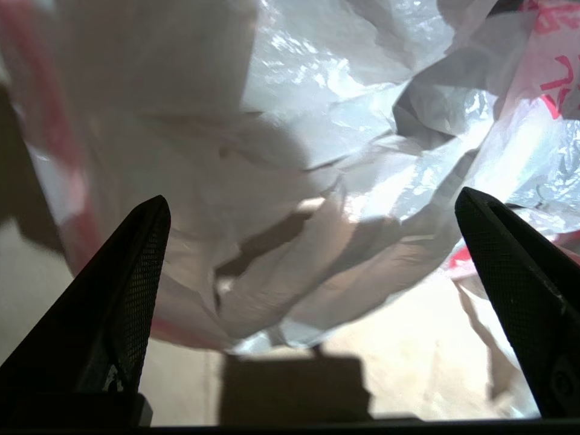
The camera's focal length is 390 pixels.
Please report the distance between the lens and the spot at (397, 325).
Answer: 50.2 cm.
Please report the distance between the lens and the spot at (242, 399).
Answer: 49.4 cm.
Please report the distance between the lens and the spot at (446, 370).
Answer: 53.0 cm.
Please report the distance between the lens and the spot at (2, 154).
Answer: 36.9 cm.
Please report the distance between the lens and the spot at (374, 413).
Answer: 52.7 cm.
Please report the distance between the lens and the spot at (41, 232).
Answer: 39.9 cm.
